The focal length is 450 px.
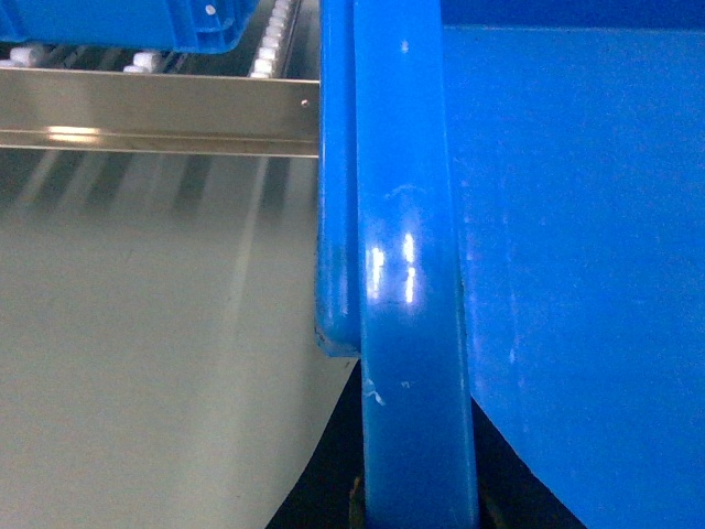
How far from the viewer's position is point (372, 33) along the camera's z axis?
7.6 cm

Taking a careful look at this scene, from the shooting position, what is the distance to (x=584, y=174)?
24.2 centimetres

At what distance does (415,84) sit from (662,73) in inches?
10.48

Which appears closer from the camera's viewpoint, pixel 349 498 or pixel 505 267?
pixel 349 498

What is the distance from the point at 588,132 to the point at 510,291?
0.346ft

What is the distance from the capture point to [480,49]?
0.26m

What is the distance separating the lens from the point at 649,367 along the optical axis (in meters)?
0.21

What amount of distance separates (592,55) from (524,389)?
0.659 feet

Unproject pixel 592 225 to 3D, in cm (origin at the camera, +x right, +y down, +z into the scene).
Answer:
(12.1, -2.6, 23.5)

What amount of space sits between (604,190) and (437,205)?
21.1cm

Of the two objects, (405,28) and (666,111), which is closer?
(405,28)

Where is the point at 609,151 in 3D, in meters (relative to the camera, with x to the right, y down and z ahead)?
(0.137, -0.069, 0.246)

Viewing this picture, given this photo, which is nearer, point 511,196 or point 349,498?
point 349,498

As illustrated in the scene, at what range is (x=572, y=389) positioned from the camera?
0.689 ft

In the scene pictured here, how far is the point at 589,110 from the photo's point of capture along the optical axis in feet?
0.82

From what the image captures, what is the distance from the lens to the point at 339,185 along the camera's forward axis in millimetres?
73

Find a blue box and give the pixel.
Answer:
(122,22)

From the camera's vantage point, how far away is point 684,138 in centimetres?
25.3
